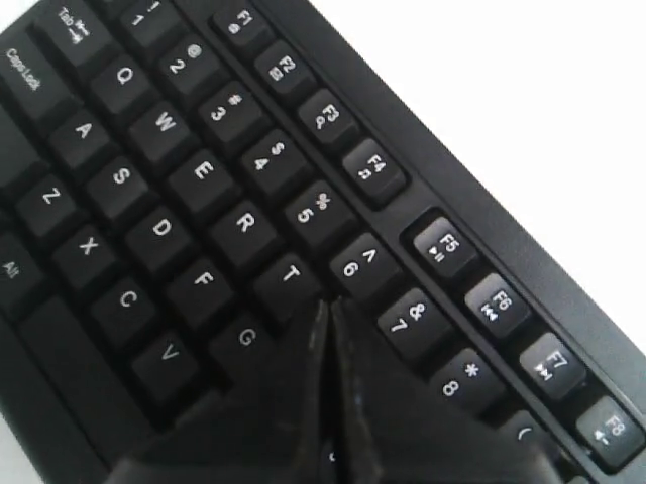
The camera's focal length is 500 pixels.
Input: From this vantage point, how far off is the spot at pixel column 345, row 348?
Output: About 9.1 centimetres
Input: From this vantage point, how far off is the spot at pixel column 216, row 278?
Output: About 13.5 centimetres
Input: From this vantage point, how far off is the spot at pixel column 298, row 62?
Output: About 14.1 centimetres
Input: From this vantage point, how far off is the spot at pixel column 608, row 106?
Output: About 15.9 centimetres
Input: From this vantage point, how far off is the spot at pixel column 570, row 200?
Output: About 15.4 centimetres
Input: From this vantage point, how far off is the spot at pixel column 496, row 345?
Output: About 12.6 centimetres
